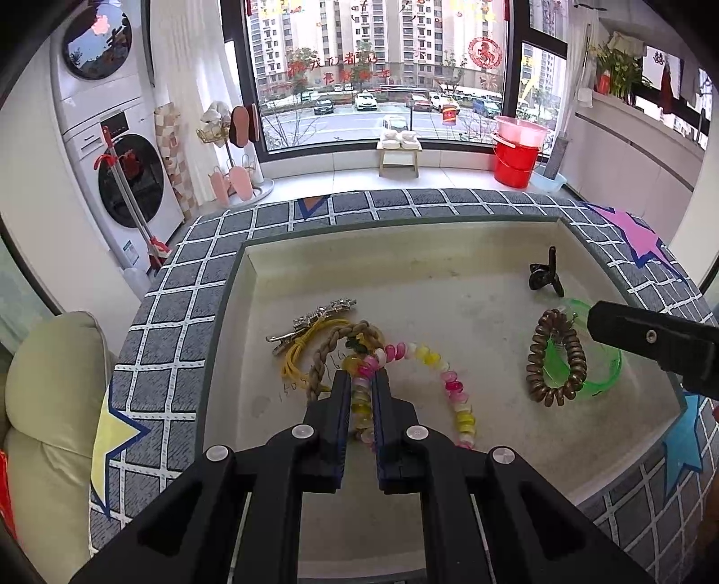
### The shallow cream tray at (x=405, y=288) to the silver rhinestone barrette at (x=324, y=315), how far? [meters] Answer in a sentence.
The Euclidean distance from the shallow cream tray at (x=405, y=288) to the silver rhinestone barrette at (x=324, y=315) measures 0.062 metres.

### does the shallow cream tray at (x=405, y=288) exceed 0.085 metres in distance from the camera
Yes.

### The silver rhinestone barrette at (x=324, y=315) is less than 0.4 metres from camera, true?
Yes.

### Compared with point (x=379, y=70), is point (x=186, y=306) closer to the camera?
Yes.

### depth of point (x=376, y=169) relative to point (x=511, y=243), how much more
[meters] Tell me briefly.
Depth-wise, point (x=376, y=169) exceeds point (x=511, y=243) by 1.474 metres.

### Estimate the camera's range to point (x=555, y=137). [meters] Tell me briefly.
Point (x=555, y=137) is at a depth of 1.334 metres.

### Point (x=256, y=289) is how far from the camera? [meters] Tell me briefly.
Point (x=256, y=289) lies at roughly 0.202 metres from the camera.

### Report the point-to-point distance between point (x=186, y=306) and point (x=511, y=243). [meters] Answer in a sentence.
Measured point to point, point (x=186, y=306) and point (x=511, y=243) are 0.285 metres apart.

